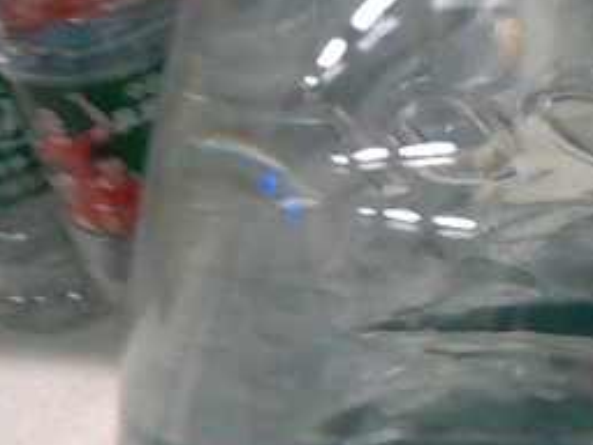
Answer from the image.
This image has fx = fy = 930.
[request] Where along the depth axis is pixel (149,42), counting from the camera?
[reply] Relative to the camera, pixel (149,42) sits at a depth of 257 millimetres.
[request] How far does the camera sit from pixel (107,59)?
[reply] Pixel (107,59) sits 257 millimetres from the camera.
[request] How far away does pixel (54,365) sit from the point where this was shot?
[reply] Pixel (54,365) is at a depth of 351 millimetres.
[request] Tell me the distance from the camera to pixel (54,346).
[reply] The image puts pixel (54,346) at a depth of 359 millimetres.
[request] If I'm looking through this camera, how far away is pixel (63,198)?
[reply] From the lens, pixel (63,198) is about 296 millimetres away.
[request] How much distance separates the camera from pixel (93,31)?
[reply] The depth of pixel (93,31) is 254 millimetres.
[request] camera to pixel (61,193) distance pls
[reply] From the lens, pixel (61,193) is about 294 millimetres away.
